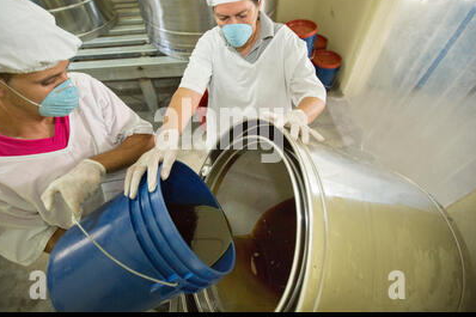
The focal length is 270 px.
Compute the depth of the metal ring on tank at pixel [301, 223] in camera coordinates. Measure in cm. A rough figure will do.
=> 62
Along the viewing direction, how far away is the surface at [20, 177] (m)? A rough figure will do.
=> 0.77
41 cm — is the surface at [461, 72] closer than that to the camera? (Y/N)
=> N
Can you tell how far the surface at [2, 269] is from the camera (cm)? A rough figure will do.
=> 148
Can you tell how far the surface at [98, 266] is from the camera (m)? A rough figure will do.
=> 0.64
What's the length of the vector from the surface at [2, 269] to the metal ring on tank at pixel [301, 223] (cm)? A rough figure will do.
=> 170
